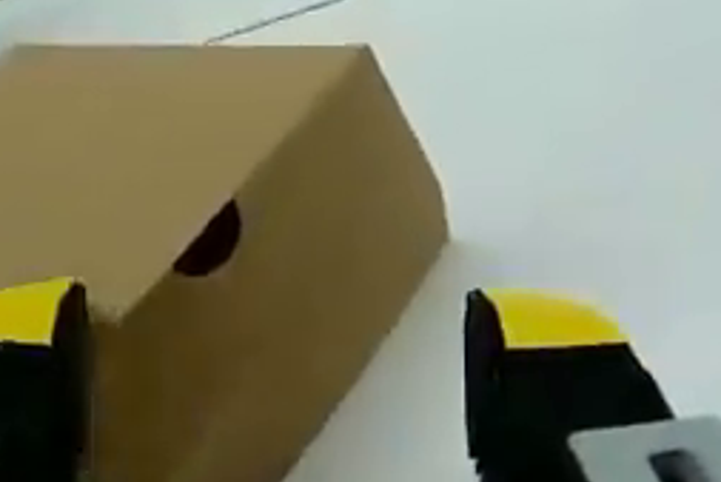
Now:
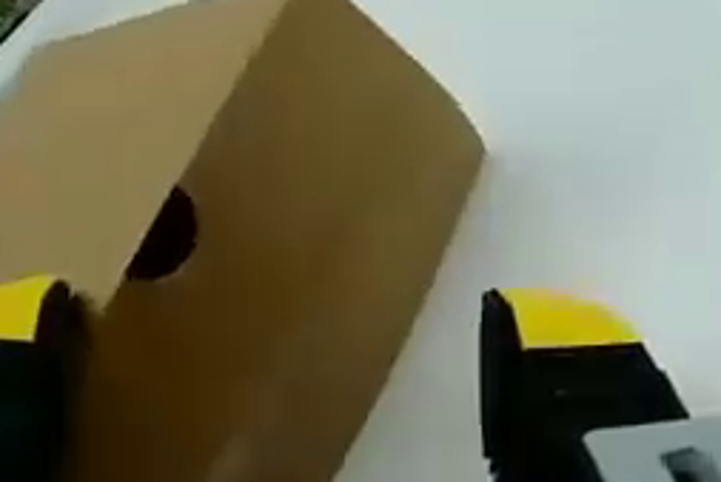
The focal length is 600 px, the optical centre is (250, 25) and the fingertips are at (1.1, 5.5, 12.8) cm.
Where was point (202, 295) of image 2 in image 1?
[196, 319]
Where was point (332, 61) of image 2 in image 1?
[367, 128]
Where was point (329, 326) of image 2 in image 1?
[303, 356]
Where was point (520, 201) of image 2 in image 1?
[473, 283]
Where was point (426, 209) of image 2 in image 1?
[398, 273]
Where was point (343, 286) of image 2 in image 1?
[323, 323]
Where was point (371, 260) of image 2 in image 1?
[341, 307]
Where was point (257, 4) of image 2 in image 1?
[307, 67]
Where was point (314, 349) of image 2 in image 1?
[277, 377]
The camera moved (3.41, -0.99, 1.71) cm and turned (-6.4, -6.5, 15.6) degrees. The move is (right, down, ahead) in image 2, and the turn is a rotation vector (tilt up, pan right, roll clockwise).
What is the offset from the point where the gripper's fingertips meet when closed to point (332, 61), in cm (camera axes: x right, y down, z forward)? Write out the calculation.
Match in image 1: (367, 128)
Lens distortion: small
Corrected for the turn = (367, 128) rotated by (6.4, 6.5, -15.6) degrees = (452, 18)
Shift in x = 452 − 332 = 120 px
Pixels from centre = 452 − 250 = 202 px
Depth = (focal length × move right − pixels from centre × move ahead) ÷ shift = (600 × 3.41 − 202 × 1.71) ÷ 120 = (2046 − 345.42) ÷ 120 = 1700.58 ÷ 120 = 14.2 cm
Right of the camera = (x − centre x) × depth ÷ focal length = (332 − 250) × 14.2 ÷ 600 = 1.9 cm
Down from the camera = (y − centre y) × depth ÷ focal length = (61 − 25) × 14.2 ÷ 600 = 0.9 cm
Offset = (right, down, depth) − fingertips = (1.9, 0.9, 14.2) − (1.1, 5.5, 12.8) = (0.8, -4.6, 1.4) cm
Between the fingers? no
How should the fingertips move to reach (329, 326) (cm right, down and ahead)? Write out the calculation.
Match in image 1: (303, 356)
Lens distortion: too large to triangulate
Depth ≈ 13.7 cm
Right of the camera ≈ 2.0 cm
Down from the camera ≈ 7.6 cm
Offset = (right, down, depth) − fingertips = (2.0, 7.6, 13.7) − (1.1, 5.5, 12.8) = (0.9, 2.1, 0.9) cm
Between the fingers? no
